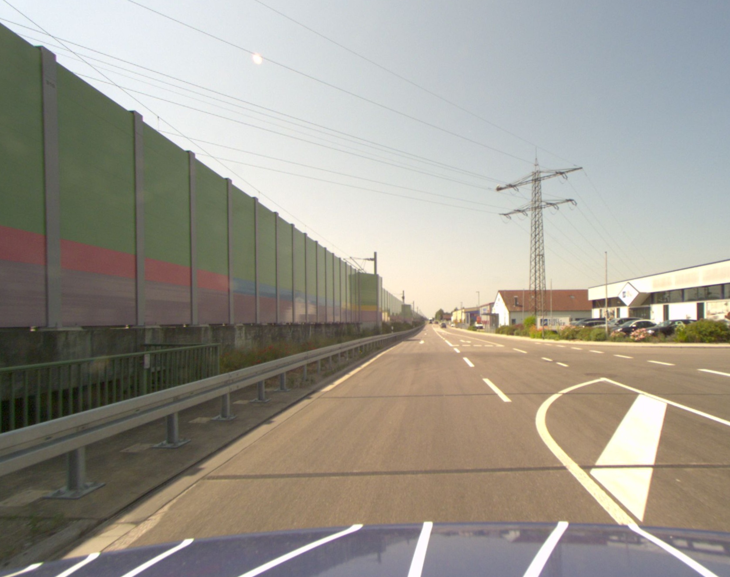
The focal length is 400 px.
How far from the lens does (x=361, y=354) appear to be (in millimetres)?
20030

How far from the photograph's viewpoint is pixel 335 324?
25.9 meters

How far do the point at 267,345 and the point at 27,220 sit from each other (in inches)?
306

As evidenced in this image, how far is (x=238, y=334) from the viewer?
43.7 ft

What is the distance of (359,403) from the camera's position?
8.16 metres

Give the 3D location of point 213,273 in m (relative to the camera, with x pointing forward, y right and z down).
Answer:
(12.69, -4.30, -0.37)

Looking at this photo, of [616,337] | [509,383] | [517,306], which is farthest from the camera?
[517,306]

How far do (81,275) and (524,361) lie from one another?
1227 cm

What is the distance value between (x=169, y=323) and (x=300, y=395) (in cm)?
391

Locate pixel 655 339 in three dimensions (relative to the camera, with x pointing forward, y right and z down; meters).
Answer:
(22.38, 18.28, 3.17)

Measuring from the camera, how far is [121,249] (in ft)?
30.4

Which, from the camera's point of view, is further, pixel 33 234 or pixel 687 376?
pixel 687 376

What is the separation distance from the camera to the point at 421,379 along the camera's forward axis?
11029 mm

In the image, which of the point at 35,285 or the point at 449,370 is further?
the point at 449,370

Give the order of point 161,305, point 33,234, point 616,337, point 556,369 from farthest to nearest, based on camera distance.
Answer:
point 616,337 > point 556,369 > point 161,305 > point 33,234

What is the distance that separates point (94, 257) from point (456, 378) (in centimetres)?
818

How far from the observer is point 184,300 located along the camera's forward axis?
1123cm

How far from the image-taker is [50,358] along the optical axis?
715 cm

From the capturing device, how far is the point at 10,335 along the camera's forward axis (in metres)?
6.95

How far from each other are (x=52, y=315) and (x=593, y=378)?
1134 cm

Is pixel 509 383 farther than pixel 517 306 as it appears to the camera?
No

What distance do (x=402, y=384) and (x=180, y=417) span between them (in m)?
6.01

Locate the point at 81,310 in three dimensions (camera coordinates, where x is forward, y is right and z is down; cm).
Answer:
(823, -505, 44)
